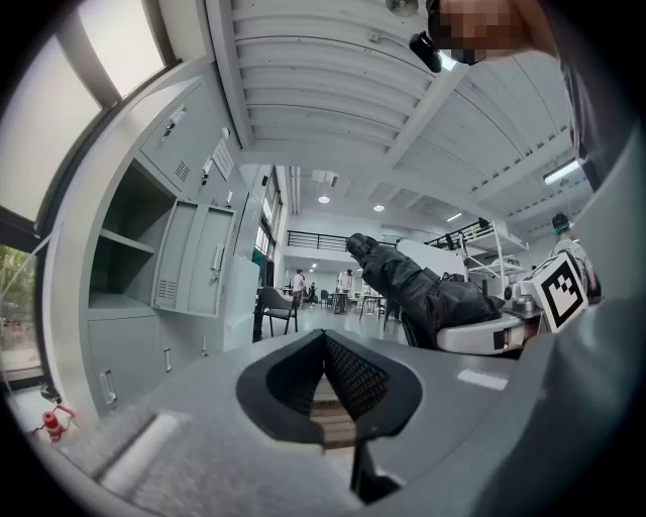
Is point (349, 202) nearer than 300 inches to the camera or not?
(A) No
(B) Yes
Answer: B
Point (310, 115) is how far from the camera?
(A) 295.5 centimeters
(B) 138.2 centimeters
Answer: B
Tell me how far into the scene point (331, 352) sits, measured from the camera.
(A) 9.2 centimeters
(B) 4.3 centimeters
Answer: A
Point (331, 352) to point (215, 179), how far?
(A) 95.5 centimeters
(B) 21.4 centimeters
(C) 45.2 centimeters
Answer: A
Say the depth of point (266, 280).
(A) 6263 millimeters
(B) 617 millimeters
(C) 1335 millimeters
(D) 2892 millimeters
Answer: D
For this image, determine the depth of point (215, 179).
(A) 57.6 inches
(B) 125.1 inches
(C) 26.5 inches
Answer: C
